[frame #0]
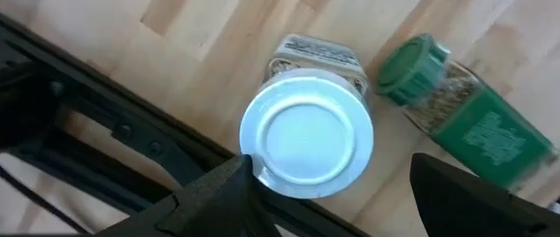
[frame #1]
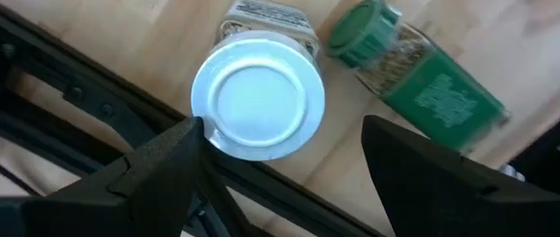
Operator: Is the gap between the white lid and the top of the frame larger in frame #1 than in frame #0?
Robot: No
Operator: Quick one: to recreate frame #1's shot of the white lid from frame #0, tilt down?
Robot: Yes
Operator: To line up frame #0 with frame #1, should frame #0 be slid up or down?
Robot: Up
